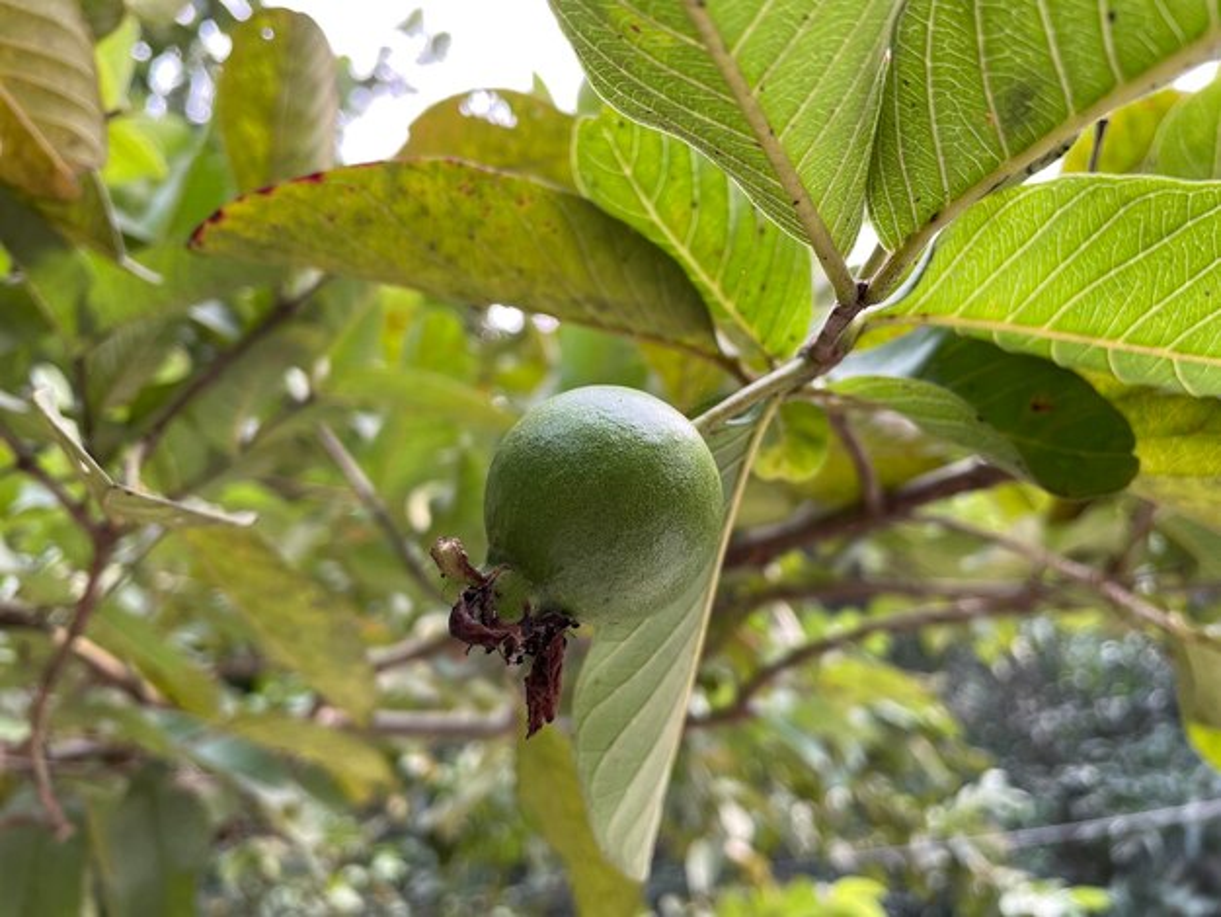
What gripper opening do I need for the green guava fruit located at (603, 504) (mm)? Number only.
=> 37
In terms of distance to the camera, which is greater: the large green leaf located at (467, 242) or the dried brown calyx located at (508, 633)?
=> large green leaf
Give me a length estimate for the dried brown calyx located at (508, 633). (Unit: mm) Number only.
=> 34
